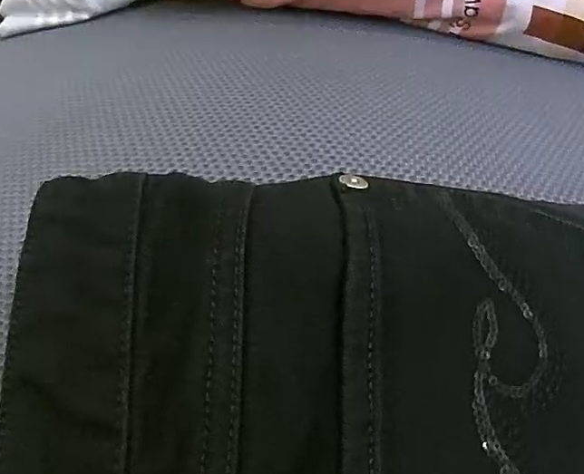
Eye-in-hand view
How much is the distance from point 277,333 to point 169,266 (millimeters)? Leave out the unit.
36
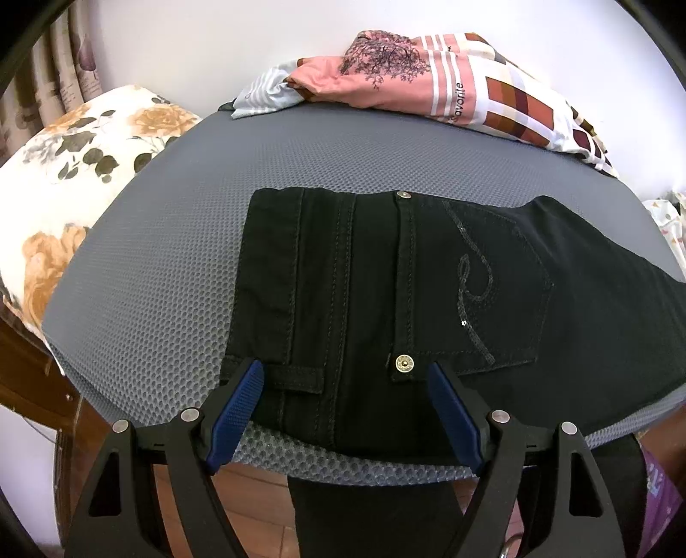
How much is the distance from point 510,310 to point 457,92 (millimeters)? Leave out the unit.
396
